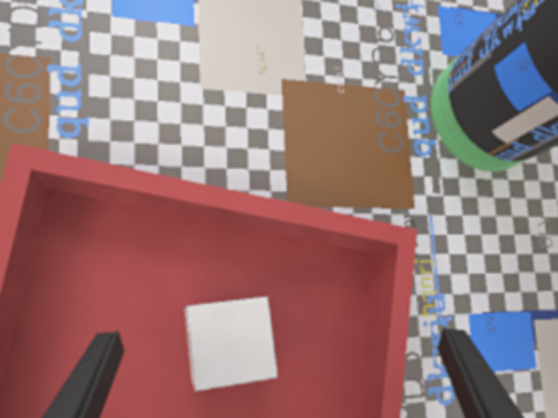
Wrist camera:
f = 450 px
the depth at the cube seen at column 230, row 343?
152 mm.
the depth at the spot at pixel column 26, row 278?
169 mm.
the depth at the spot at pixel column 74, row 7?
206 mm.
